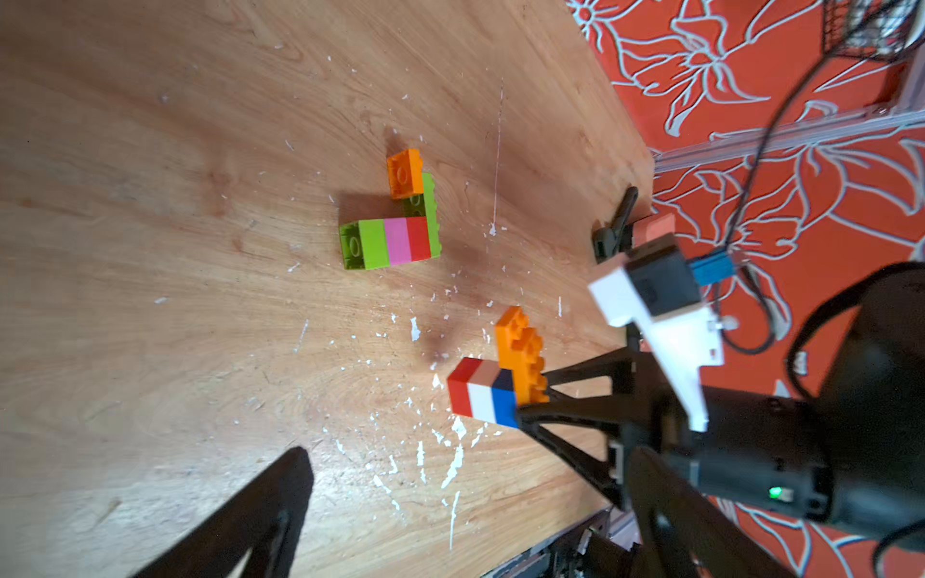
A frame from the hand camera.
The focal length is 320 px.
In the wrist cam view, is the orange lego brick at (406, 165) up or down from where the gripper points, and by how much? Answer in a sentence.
The gripper's vertical error to the orange lego brick at (406, 165), expressed in its own frame, is 5 centimetres up.

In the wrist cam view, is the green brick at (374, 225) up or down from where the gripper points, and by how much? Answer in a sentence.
The gripper's vertical error to the green brick at (374, 225), expressed in its own frame, is 2 centimetres up.

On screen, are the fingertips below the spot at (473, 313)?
Yes.

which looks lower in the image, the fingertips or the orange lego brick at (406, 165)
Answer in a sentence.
In the image, the fingertips appear lower than the orange lego brick at (406, 165).

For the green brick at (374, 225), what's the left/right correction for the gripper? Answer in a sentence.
The arm's lateral step to align the jaws with the green brick at (374, 225) is 6 centimetres left.

